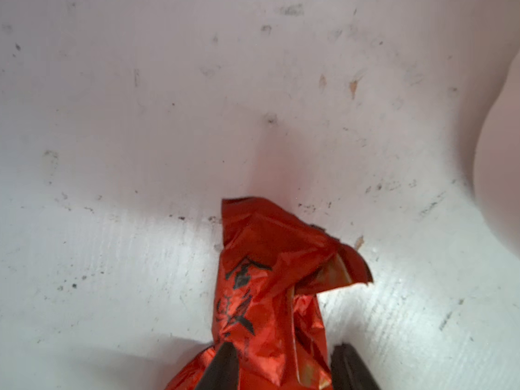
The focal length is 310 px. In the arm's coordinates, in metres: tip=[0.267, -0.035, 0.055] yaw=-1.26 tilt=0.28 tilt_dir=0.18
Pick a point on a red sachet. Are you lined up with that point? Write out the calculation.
Red sachet: at (284, 262)
Where the gripper would land: (281, 321)
Error right in the picture ~ 0.002 m
Error up in the picture ~ 0.022 m
Picture right, in the arm's axes = (cos(yaw), sin(yaw)) = (cos(-1.26), sin(-1.26)) = (0.306, -0.952)
Picture up, in the arm's axes = (-sin(yaw), cos(yaw)) = (0.952, 0.306)
Move = error right * picture right + error up * picture up = 0.002 * (0.306, -0.952) + 0.022 * (0.952, 0.306) = (0.022, 0.005) m
New position = tip + move = (0.267, -0.035) + (0.022, 0.005) = (0.289, -0.030) m
Distance to move = sqrt(0.022**2 + 0.005**2) = 0.023 m
Lined up (within 0.02 m)? 0.023 >= 0.02, so no
